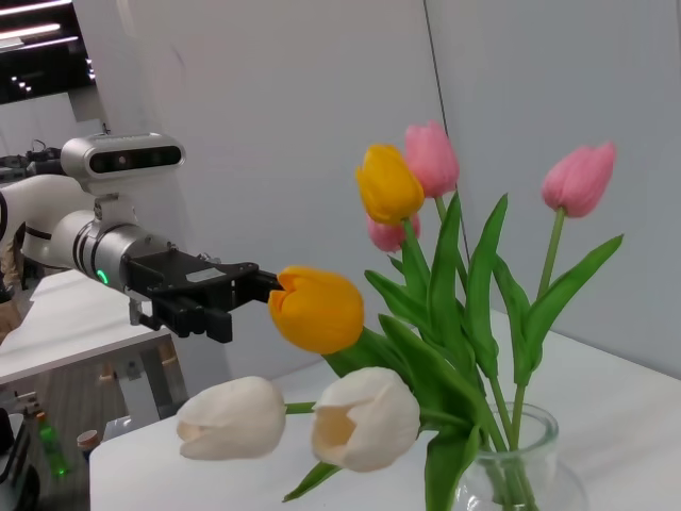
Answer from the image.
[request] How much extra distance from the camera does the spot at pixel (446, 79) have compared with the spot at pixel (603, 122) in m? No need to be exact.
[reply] Close to 0.22 meters.
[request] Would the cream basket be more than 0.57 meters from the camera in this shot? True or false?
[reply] I can't see the cream basket here.
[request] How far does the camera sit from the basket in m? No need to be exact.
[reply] I'd need a view that shows the basket, and this one doesn't.
